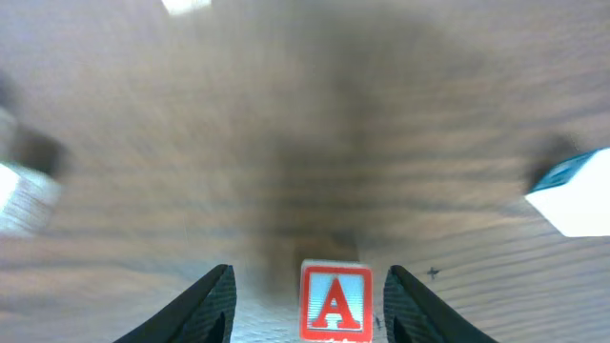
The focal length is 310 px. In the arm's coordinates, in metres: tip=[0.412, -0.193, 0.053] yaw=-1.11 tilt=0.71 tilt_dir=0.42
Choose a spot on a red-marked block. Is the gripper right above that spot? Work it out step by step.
Red-marked block: pixel (335, 281)
Going straight down, the gripper lands at: (301, 273)
Gap right in the image ≈ 0.014 m
Gap up in the image ≈ -0.003 m
Image right, in the arm's axes = (cos(yaw), sin(yaw)) = (cos(-1.11), sin(-1.11)) = (0.445, -0.896)
Image up, in the arm's axes = (-sin(yaw), cos(yaw)) = (0.896, 0.445)
Move = gap right × image right + gap up × image up = 0.014 × (0.445, -0.896) + (-0.003) × (0.896, 0.445) = (0.004, -0.014) m
New position = tip + move = (0.412, -0.193) + (0.004, -0.014) = (0.416, -0.207) m
Length of the move = √(0.004² + (-0.014)²) = 0.015 m
Lined up (within 0.02 m)? 0.015 < 0.02, so yes
